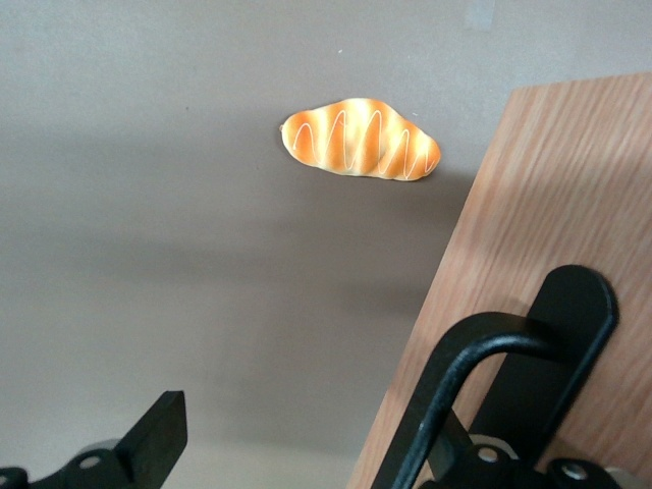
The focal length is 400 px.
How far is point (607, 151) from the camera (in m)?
0.126
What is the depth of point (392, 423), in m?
0.203
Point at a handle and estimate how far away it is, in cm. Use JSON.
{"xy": [510, 387], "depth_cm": 13.7}
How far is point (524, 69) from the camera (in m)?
0.340
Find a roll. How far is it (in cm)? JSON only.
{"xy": [362, 139], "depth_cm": 31.2}
